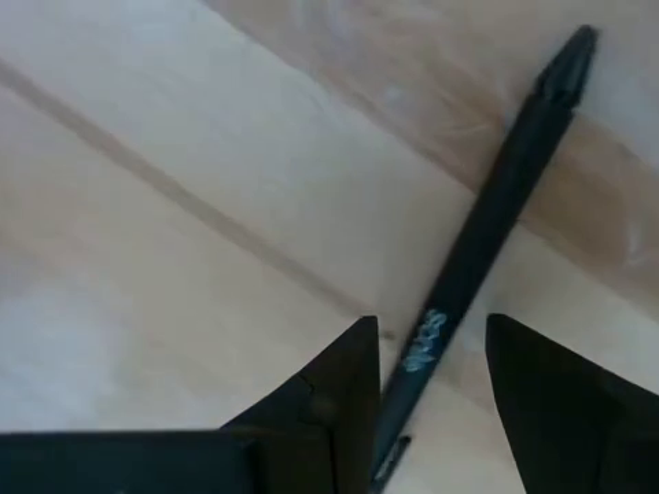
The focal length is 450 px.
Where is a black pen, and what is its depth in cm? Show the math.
Location: (493, 235)
Endpoints: (453, 246), (492, 266)
Size in pixels = sqrt((492 - 453)^2 + (266 - 246)^2) = 44 px
Physical size: about 1.0 cm
Depth = focal length * physical size / size in pixels = 450 * 1.0 / 44 = 10.2 cm
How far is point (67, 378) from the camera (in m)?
0.155
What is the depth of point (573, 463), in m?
0.066
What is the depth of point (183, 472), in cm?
3.6
